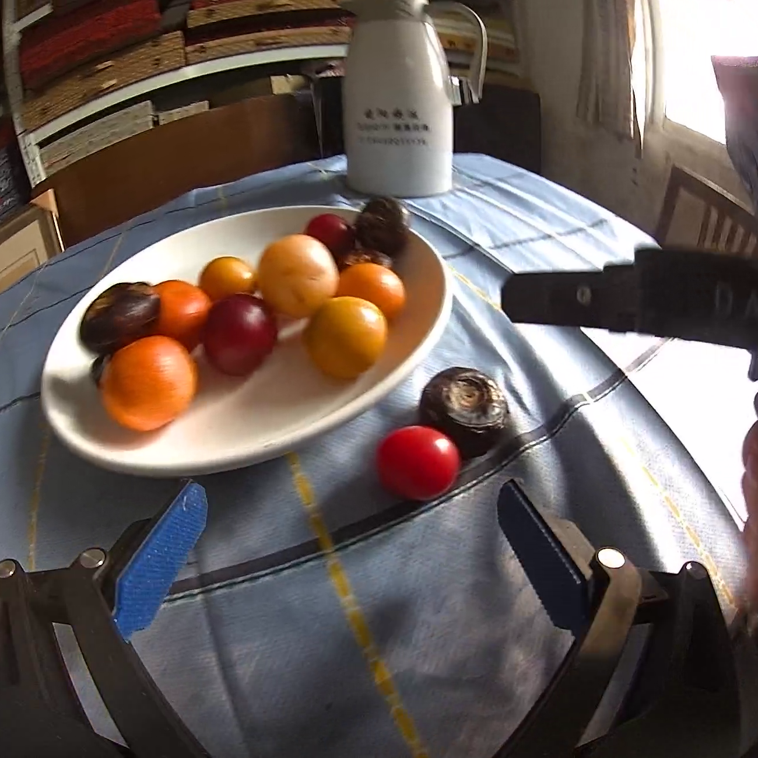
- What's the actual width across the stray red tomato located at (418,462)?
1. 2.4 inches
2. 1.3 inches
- 2.
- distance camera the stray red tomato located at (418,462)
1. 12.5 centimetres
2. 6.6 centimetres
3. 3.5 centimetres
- 1.
